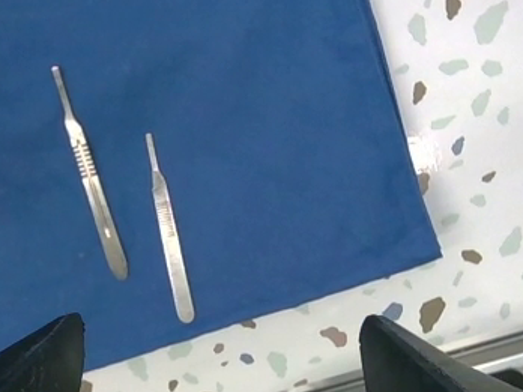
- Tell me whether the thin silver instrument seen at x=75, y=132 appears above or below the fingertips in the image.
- Above.
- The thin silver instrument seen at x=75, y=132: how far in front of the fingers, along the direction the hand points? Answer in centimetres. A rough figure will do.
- About 20 centimetres.
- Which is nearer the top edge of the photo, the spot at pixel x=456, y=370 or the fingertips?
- The fingertips.
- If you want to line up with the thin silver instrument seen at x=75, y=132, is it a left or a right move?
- Left!
